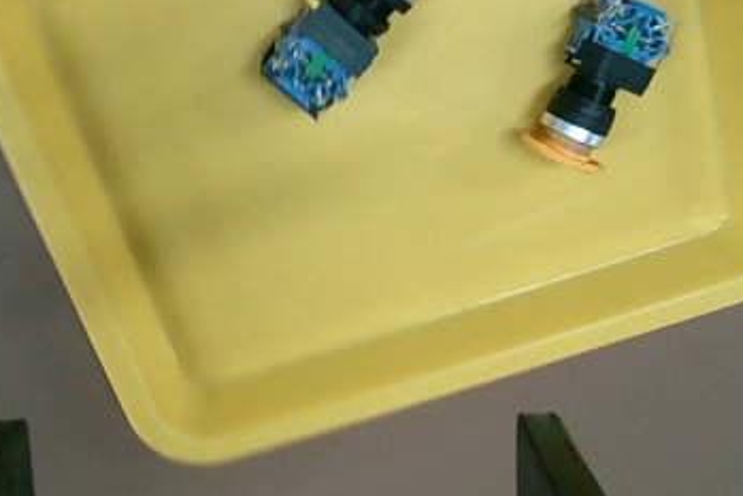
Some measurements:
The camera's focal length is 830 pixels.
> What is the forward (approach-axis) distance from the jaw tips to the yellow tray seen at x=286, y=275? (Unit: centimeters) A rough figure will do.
Roughly 23 cm.
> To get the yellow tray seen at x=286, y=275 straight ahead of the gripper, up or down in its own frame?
Down.
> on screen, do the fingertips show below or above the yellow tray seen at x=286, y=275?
Below.
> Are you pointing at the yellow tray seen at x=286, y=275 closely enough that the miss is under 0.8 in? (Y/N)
N
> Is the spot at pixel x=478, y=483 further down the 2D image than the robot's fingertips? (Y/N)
Y.
